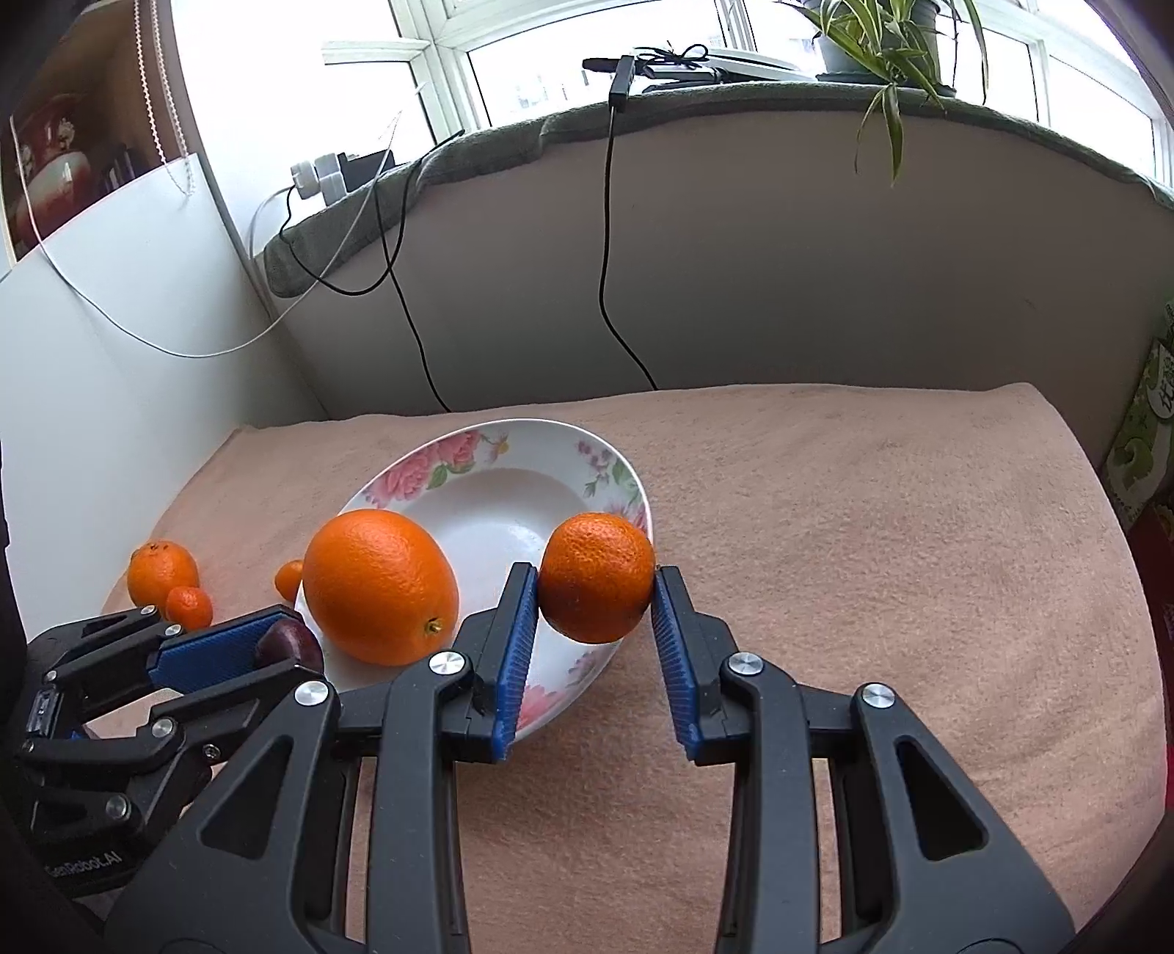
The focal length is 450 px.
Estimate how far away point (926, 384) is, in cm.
36.2
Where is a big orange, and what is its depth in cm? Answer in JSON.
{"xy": [378, 584], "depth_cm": 14.9}
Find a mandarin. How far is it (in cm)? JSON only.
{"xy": [596, 577], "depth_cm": 11.1}
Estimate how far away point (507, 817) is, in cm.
12.5
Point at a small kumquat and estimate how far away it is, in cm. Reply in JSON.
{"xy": [290, 577], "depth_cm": 22.5}
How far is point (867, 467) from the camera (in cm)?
20.1
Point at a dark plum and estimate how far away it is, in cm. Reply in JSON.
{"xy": [287, 639], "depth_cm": 9.7}
